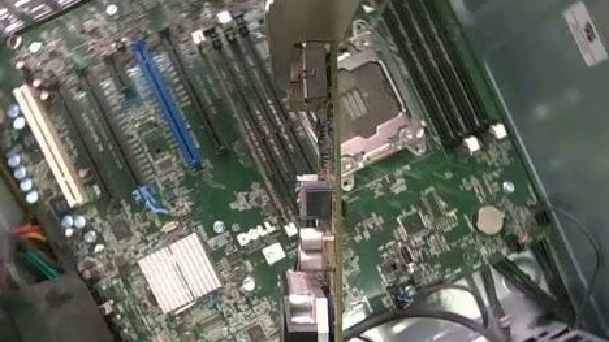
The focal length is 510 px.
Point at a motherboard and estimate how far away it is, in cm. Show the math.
Pixel: (151, 134)
Endpoints: (51, 235), (462, 37)
Apparent span = sqrt((462 - 51)**2 + (235 - 37)**2) = 456 px
True span ~ 31.1 cm
Distance = focal length * true span / apparent span = 510 * 31.1 / 456 = 34.8 cm
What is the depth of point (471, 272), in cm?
36.2
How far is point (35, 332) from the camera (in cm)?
25.1
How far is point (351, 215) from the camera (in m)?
0.357
